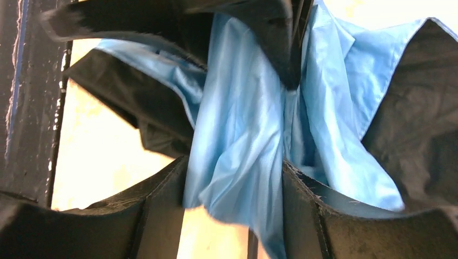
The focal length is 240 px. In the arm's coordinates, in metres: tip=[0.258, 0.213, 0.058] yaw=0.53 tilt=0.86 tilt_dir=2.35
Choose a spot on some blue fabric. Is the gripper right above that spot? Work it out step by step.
Blue fabric: pixel (260, 124)
Spot straight below the gripper: (230, 174)
Offset right in the picture: about 0.023 m
Offset up in the picture: about 0.029 m
Picture right, in the arm's axes = (cos(yaw), sin(yaw)) = (cos(0.53), sin(0.53)) = (0.863, 0.506)
Picture up, in the arm's axes = (-sin(yaw), cos(yaw)) = (-0.506, 0.863)
Move = offset right * picture right + offset up * picture up = 0.023 * (0.863, 0.506) + 0.029 * (-0.506, 0.863) = (0.005, 0.037) m
Target = tip + move = (0.258, 0.213) + (0.005, 0.037) = (0.263, 0.250) m
Distance to move = sqrt(0.005^2 + 0.037^2) = 0.037 m
Lined up (within 0.02 m)? 0.037 >= 0.02, so no
